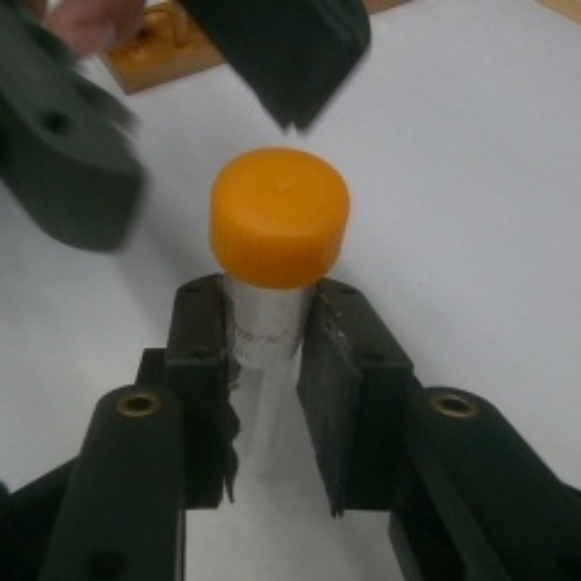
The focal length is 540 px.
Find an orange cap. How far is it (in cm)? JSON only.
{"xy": [280, 202], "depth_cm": 6.2}
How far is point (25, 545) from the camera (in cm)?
6.3
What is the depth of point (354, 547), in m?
0.18
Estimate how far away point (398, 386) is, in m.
0.07
